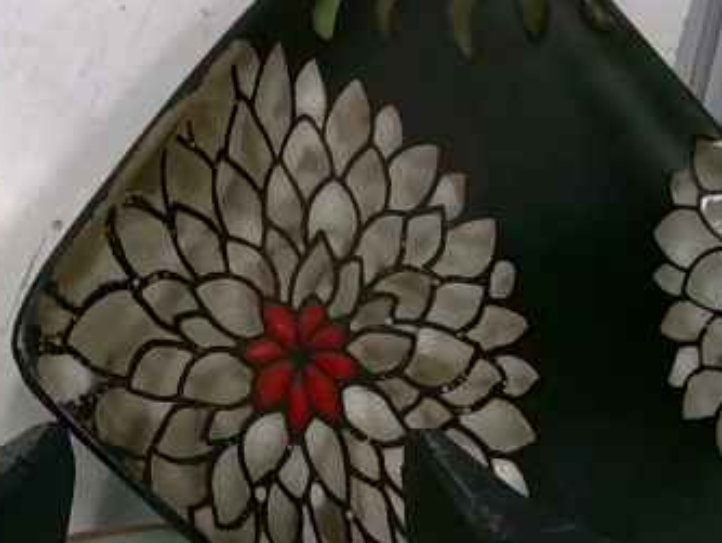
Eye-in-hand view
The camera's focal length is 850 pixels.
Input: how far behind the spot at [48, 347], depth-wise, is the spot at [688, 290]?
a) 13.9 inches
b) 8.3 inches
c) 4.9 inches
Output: c
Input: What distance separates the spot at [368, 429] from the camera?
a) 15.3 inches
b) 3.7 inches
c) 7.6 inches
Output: c
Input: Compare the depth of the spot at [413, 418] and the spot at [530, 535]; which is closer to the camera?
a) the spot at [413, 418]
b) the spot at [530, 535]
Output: b
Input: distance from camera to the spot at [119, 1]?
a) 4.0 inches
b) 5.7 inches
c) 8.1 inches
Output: c
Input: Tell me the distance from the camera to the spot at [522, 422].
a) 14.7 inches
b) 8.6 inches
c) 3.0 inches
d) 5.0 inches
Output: b
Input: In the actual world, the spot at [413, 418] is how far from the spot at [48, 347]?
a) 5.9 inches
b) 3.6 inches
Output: b
